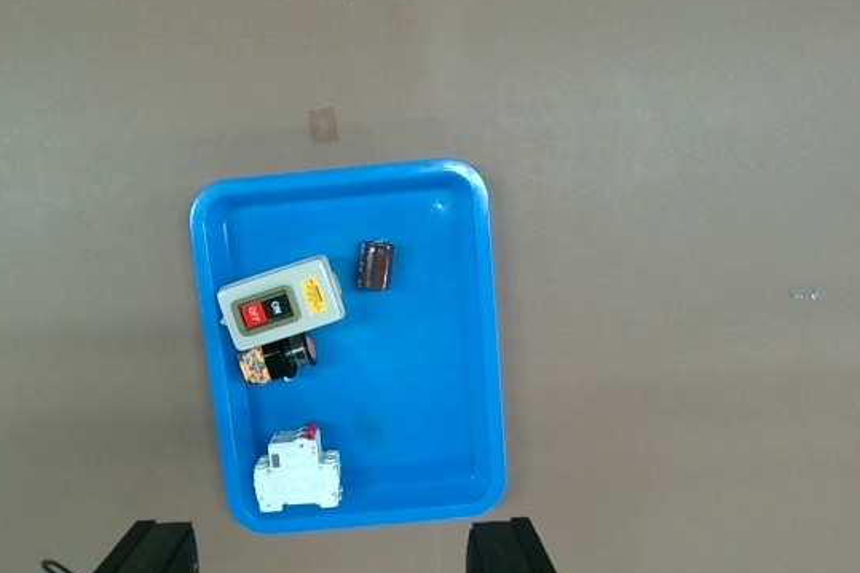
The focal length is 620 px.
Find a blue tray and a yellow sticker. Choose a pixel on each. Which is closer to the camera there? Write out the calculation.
Blue tray: at (401, 393), depth ≈ 59.7 cm
Yellow sticker: at (311, 289), depth ≈ 52.8 cm
Comparison: 52.8 < 59.7
Closer: yellow sticker
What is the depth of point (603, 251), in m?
0.574
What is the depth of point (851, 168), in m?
0.560
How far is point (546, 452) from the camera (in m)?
0.605
